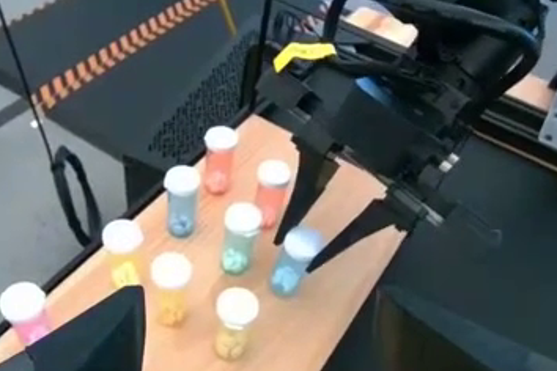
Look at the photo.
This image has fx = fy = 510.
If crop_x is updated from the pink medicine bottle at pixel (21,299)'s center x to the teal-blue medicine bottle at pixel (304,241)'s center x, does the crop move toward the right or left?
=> Right
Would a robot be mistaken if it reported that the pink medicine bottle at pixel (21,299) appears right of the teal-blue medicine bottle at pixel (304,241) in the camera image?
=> Yes
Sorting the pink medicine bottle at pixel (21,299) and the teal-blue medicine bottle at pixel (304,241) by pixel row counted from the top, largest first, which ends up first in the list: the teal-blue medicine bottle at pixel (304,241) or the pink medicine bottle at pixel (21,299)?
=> The pink medicine bottle
